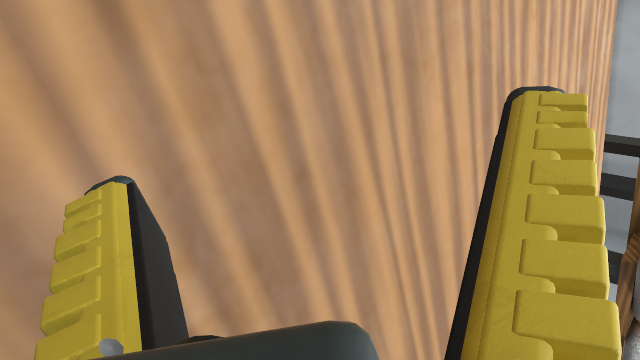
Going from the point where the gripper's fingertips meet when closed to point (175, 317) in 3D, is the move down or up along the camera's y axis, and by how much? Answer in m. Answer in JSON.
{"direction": "down", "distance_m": 0.034}

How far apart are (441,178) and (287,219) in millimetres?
207

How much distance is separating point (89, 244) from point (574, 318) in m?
0.102

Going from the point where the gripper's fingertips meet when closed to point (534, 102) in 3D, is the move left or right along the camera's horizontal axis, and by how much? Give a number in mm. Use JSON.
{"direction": "right", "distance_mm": 53}

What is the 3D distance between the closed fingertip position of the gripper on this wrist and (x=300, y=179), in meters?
0.170

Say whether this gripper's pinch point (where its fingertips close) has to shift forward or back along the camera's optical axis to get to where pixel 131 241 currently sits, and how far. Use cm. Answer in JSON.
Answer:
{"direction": "back", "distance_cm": 2.9}

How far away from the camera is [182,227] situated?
252 mm

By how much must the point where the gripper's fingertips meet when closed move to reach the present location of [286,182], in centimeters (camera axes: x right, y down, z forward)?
(-2.1, 0.3, 16.1)

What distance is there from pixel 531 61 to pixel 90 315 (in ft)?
1.935

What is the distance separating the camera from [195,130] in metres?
0.245

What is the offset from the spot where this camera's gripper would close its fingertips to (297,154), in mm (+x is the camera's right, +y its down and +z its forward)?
(-14, -15, 163)

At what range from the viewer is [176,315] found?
115 mm

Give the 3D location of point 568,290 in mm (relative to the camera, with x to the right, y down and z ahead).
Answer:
(38, 17, 73)

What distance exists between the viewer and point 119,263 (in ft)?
0.344

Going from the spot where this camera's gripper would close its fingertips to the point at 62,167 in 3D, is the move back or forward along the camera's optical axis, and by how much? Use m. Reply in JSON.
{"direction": "forward", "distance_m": 0.058}

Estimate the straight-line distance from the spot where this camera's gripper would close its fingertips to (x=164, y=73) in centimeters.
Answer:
12.2

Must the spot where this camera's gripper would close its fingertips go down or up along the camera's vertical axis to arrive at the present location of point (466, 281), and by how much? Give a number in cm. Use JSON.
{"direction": "down", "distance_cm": 1.9}

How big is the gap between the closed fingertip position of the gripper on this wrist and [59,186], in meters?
0.125

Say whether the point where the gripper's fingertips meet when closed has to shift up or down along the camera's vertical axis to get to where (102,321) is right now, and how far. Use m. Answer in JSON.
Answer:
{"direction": "down", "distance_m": 0.029}

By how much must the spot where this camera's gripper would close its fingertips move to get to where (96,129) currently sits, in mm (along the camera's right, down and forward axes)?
(-98, -20, 65)
